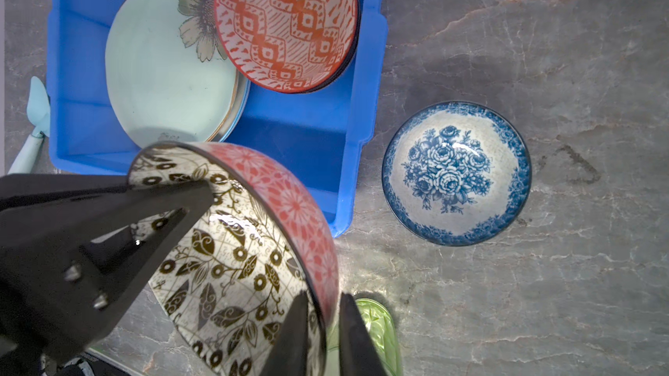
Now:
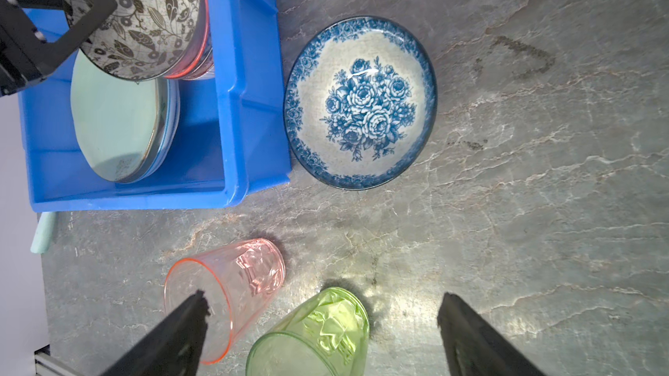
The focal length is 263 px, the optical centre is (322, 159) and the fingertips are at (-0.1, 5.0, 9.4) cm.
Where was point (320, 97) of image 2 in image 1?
[407, 146]
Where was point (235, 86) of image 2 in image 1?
[366, 139]
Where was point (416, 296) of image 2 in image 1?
[440, 320]
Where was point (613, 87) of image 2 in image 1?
[631, 211]
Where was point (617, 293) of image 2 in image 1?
[588, 347]
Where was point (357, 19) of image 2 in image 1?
[477, 106]
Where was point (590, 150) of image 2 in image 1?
[602, 249]
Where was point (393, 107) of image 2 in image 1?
[467, 173]
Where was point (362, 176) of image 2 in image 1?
[439, 230]
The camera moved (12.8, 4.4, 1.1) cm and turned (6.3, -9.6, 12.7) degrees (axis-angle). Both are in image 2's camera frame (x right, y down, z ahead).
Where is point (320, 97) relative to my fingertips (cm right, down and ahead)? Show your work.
Match in image 1: (407, 146)
Lens distortion: small
With the camera's turn undone = (407, 146) rotated by (-6.3, 9.6, -12.7) degrees = (456, 150)
Disparity in x = 456 - 320 = 136 px
Pixels from centre = 456 - 322 = 134 px
Depth = (focal length * move right - pixels from centre * move ahead) / disparity = (263 * 12.8 - 134 * 1.1) / 136 = (3366.4 - 147.4) / 136 = 3219 / 136 = 23.7 cm
Right of the camera ~ -0.1 cm
Down from the camera ~ -5.2 cm
Offset = (right, down, depth) - fingertips = (-0.1, -5.2, 23.7) - (-0.1, 5.0, 9.4) = (0.0, -10.2, 14.3) cm
Is that point where the fingertips would close? no
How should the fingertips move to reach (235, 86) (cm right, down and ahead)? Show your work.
Match in image 1: (366, 139)
Lens distortion: small
With the camera's turn undone = (366, 139) rotated by (-6.3, 9.6, -12.7) degrees = (410, 153)
Disparity in x = 410 - 235 = 175 px
Pixels from centre = 410 - 322 = 88 px
Depth = (focal length * move right - pixels from centre * move ahead) / disparity = (263 * 12.8 - 88 * 1.1) / 175 = (3366.4 - 96.8) / 175 = 3269.6 / 175 = 18.7 cm
Right of the camera ~ -6.2 cm
Down from the camera ~ -4.9 cm
Offset = (right, down, depth) - fingertips = (-6.2, -4.9, 18.7) - (-0.1, 5.0, 9.4) = (-6.1, -9.9, 9.3) cm
Is that point where the fingertips would close? no
